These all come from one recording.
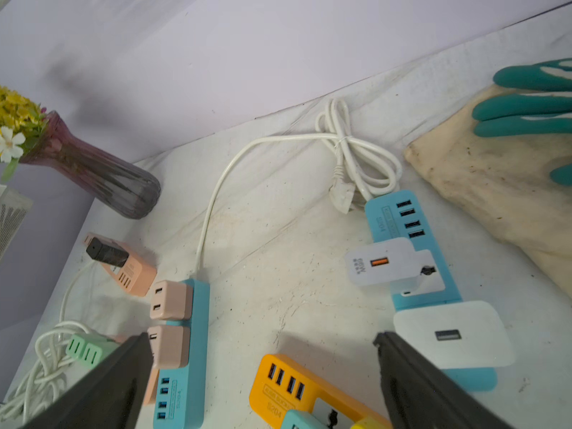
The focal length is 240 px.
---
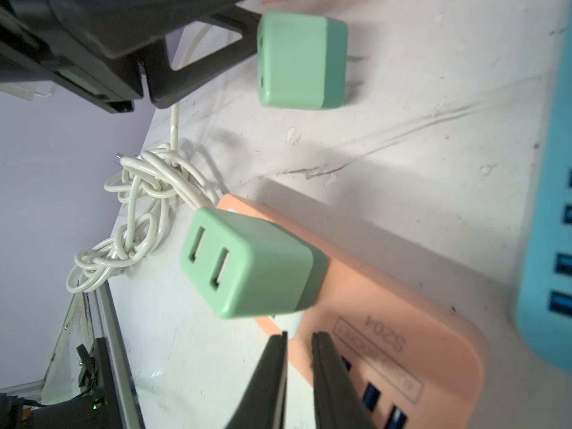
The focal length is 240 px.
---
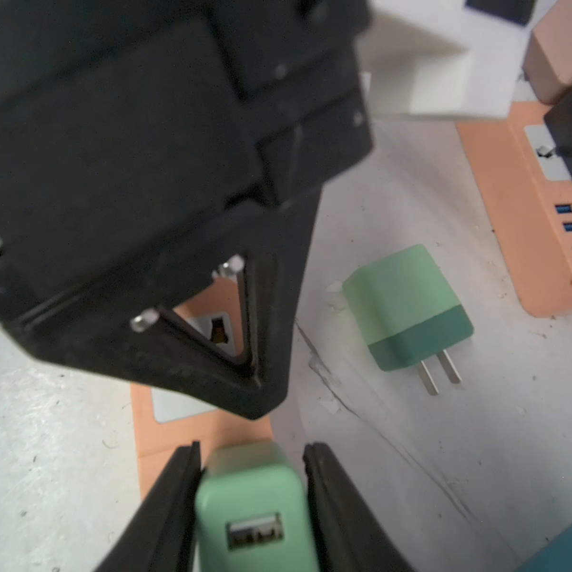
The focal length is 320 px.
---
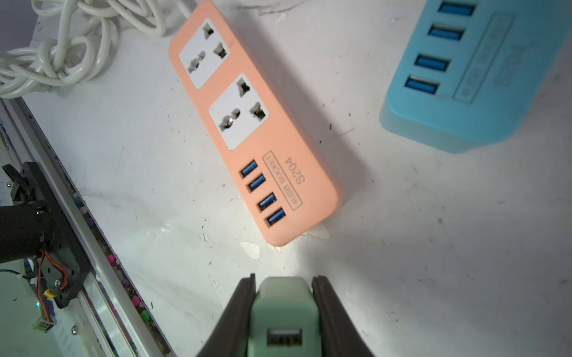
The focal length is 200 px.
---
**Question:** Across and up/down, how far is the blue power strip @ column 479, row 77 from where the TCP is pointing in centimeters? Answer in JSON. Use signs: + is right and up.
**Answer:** {"right_cm": 7.9, "up_cm": 8.5}

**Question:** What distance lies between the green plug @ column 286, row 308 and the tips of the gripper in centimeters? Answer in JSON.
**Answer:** {"answer_cm": 2.4}

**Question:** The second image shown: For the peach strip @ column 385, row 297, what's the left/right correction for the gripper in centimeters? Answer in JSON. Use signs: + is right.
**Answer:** {"right_cm": 3.2}

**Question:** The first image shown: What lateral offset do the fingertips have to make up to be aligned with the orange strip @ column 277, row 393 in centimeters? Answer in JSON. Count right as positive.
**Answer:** {"right_cm": 1.6}

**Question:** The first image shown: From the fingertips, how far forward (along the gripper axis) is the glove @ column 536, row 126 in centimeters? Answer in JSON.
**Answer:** {"answer_cm": 16.4}

